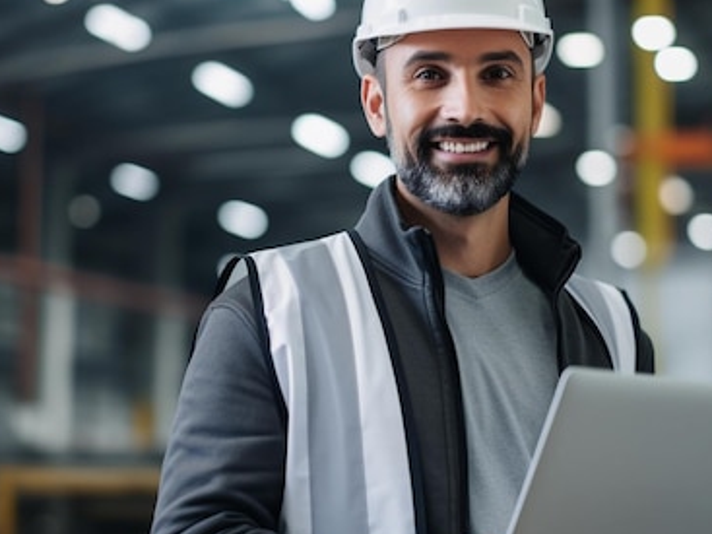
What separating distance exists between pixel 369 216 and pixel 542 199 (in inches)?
707

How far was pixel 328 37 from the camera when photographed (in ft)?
31.8

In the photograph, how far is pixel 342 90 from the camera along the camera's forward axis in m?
12.5

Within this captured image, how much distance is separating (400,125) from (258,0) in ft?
22.7

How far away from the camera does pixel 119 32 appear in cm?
989

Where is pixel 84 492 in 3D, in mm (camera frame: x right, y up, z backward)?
(-2419, -2005, -11266)

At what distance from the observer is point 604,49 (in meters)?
11.1

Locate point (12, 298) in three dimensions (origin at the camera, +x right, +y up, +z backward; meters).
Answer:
(-5.42, -0.49, -19.98)

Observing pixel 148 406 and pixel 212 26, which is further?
pixel 148 406

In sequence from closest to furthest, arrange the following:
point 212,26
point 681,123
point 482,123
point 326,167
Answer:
point 482,123 → point 212,26 → point 326,167 → point 681,123

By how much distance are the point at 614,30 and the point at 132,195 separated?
33.6ft

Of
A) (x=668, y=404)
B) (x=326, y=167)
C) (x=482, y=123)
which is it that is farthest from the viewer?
(x=326, y=167)

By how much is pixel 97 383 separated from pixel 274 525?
69.8 feet

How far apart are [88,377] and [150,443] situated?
169 centimetres

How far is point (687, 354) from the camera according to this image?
26.8 meters

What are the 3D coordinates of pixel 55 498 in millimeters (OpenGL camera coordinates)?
(-2662, -2044, -11194)

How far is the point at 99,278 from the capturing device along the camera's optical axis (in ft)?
64.3

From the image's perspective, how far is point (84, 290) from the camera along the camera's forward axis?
1861 cm

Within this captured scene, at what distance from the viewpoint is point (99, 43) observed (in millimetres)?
10356

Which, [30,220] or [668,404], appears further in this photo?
[30,220]

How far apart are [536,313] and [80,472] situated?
10279 millimetres

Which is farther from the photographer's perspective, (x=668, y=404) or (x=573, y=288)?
(x=573, y=288)

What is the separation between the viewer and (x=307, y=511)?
1.45 metres
